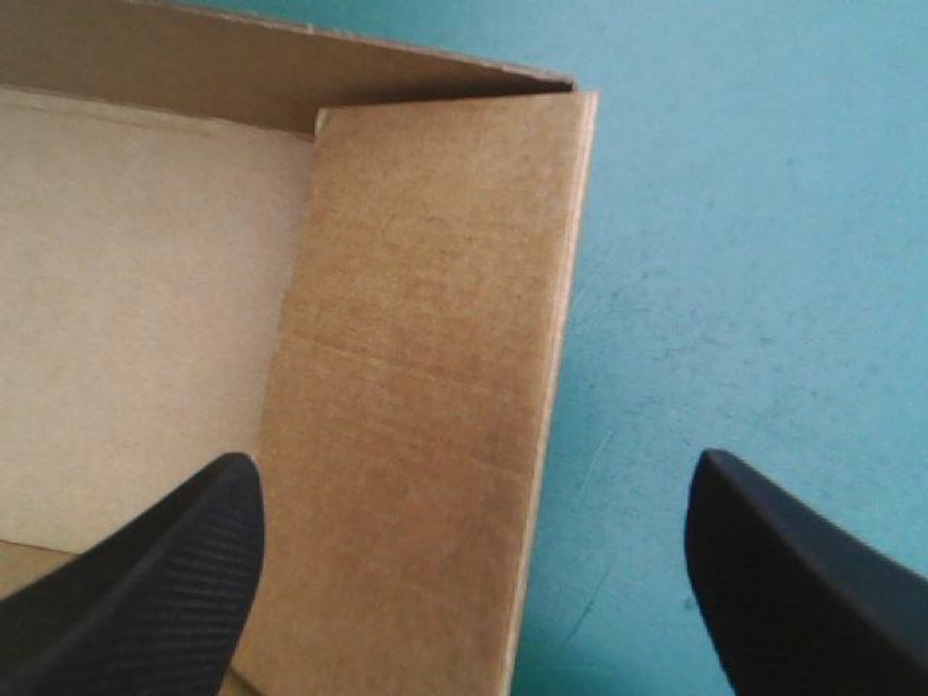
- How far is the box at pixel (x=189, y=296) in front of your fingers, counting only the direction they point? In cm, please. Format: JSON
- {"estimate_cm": 16.1}
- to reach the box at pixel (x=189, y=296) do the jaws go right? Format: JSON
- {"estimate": false}
